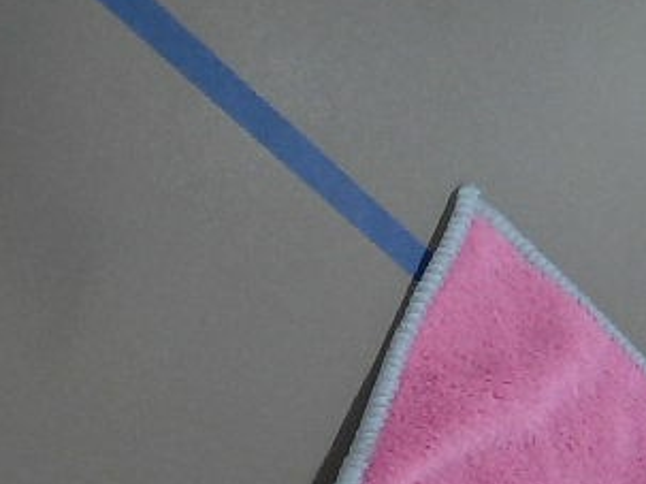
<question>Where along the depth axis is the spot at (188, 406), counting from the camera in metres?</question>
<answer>0.245</answer>
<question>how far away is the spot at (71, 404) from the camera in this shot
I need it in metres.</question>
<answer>0.225</answer>
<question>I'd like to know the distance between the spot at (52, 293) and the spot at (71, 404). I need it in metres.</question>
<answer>0.026</answer>
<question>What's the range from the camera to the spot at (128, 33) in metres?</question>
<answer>0.237</answer>
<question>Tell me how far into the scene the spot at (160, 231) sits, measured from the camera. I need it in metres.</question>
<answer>0.241</answer>
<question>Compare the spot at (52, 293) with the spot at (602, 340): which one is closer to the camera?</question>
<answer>spot at (52, 293)</answer>
